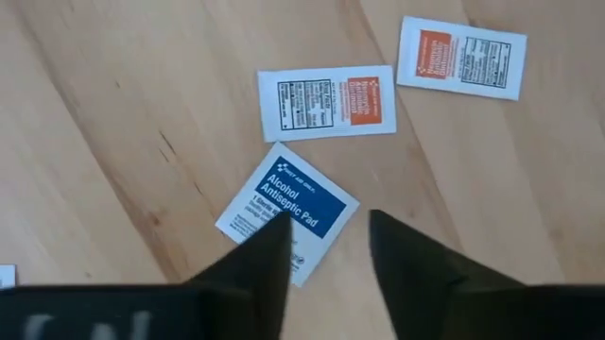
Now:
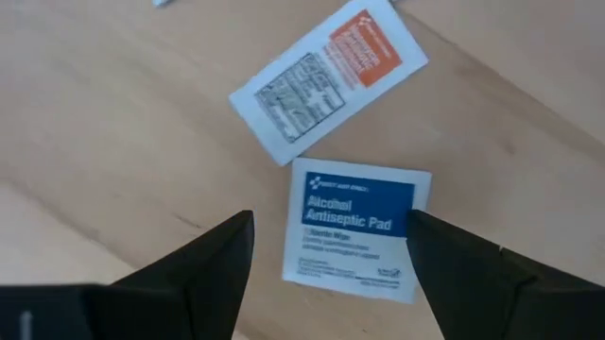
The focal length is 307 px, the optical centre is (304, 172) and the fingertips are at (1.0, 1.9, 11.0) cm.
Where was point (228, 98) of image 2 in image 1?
[257, 73]
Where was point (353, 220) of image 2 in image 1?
[292, 207]
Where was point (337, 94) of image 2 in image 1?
[331, 117]
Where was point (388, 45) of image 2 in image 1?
[378, 107]
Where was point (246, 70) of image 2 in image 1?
[280, 63]
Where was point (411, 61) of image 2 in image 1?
[386, 126]
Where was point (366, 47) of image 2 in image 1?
[365, 99]
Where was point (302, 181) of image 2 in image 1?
[272, 161]
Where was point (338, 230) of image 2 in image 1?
[278, 209]
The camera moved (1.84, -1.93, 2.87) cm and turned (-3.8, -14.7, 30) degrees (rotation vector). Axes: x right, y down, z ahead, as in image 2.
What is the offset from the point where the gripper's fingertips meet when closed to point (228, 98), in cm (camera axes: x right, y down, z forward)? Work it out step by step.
Same point in image 1: (257, 73)
Lens distortion: small
Without the rotation = (257, 73) rotated by (3.8, 14.7, -30) degrees = (284, 71)
Shift in x = 284 - 228 = 56 px
Pixels from centre = 284 - 304 = -20 px
Depth = (focal length · move right - pixels from centre · move ahead) / shift = (307 · 1.84 - (-20) · 2.87) / 56 = (564.88 - (-57.4)) / 56 = 622.28 / 56 = 11.1 cm
Right of the camera = (x - centre x) · depth / focal length = (228 - 304) · 11.1 / 307 = -2.7 cm
Down from the camera = (y - centre y) · depth / focal length = (98 - 172) · 11.1 / 307 = -2.7 cm
Offset = (right, down, depth) - fingertips = (-2.7, -2.7, 11.1) - (1.0, 1.9, 11.0) = (-3.7, -4.6, 0.1) cm
Would the fingertips close on that exact spot? no
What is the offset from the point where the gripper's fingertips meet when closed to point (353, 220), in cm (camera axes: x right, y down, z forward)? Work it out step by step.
Same point in image 1: (292, 207)
Lens distortion: small
Without the rotation = (292, 207) rotated by (3.8, 14.7, -30) degrees = (383, 169)
Shift in y = 169 - 220 = -51 px
Pixels from centre = 169 - 172 = -3 px
Depth = (focal length · move down - pixels from centre · move ahead) / shift = (307 · (-1.93) - (-3) · 2.87) / (-51) = (-592.51 - (-8.61)) / (-51) = -583.9 / (-51) = 11.4 cm
Right of the camera = (x - centre x) · depth / focal length = (353 - 304) · 11.4 / 307 = 1.8 cm
Down from the camera = (y - centre y) · depth / focal length = (220 - 172) · 11.4 / 307 = 1.8 cm
Offset = (right, down, depth) - fingertips = (1.8, 1.8, 11.4) - (1.0, 1.9, 11.0) = (0.8, -0.1, 0.4) cm
Would the fingertips close on that exact spot? maybe
